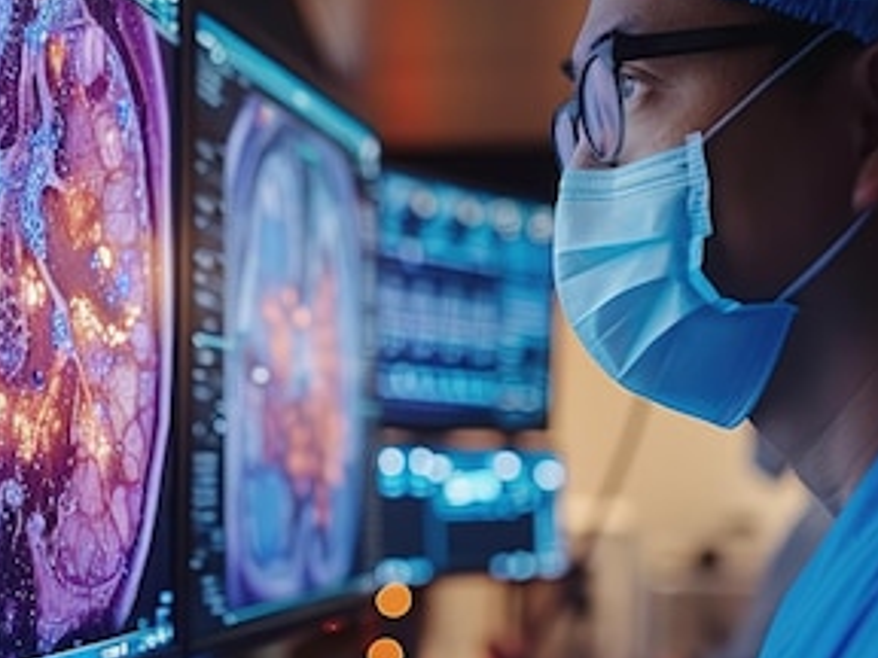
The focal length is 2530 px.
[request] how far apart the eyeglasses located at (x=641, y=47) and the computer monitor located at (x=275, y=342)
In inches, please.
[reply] Around 14.5 inches
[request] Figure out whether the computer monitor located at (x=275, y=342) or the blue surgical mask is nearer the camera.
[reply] The blue surgical mask
